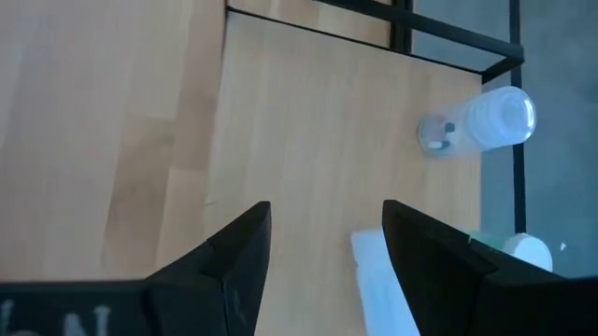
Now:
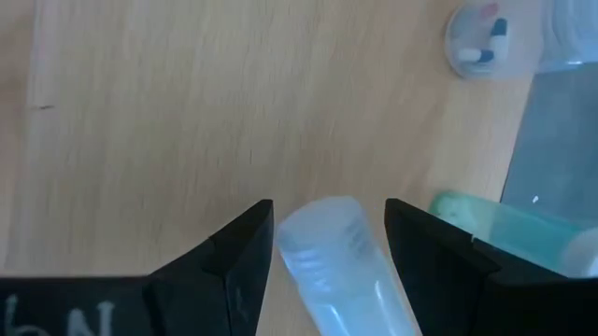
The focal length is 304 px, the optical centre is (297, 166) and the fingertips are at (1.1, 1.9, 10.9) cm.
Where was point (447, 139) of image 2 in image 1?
[433, 195]
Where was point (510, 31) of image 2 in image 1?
[457, 129]
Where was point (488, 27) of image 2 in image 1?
[443, 128]
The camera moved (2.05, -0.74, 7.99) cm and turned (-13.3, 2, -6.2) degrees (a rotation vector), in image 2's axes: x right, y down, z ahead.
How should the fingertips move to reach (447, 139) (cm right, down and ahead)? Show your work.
Same point in image 1: (433, 195)
Lens distortion: small
Corrected for the turn = (433, 195) rotated by (13.3, -2, 6.2) degrees = (420, 138)
Disparity in x = 420 - 447 = -27 px
Pixels from centre = 420 - 297 = 123 px
Depth = (focal length * move right - pixels from centre * move ahead) / disparity = (304 * 2.05 - 123 * 7.99) / (-27) = (623.2 - 982.77) / (-27) = -359.57 / (-27) = 13.3 cm
Right of the camera = (x - centre x) * depth / focal length = (447 - 297) * 13.3 / 304 = 6.6 cm
Down from the camera = (y - centre y) * depth / focal length = (139 - 166) * 13.3 / 304 = -1.2 cm
From the fingertips = (right, down, depth) - fingertips = (6.6, -1.2, 13.3) - (1.1, 1.9, 10.9) = (5.5, -3.1, 2.4) cm
Between the fingers? no
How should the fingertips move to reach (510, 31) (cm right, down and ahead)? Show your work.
Same point in image 1: (457, 129)
Lens distortion: small
Corrected for the turn = (457, 129) rotated by (13.3, -2, 6.2) degrees = (458, 74)
Disparity in x = 458 - 510 = -52 px
Pixels from centre = 458 - 297 = 161 px
Depth = (focal length * move right - pixels from centre * move ahead) / disparity = (304 * 2.05 - 161 * 7.99) / (-52) = (623.2 - 1286.39) / (-52) = -663.19 / (-52) = 12.8 cm
Right of the camera: about 9.1 cm
Down from the camera: about -5.8 cm
From the fingertips = (right, down, depth) - fingertips = (9.1, -5.8, 12.8) - (1.1, 1.9, 10.9) = (8.0, -7.7, 1.9) cm
Between the fingers? no
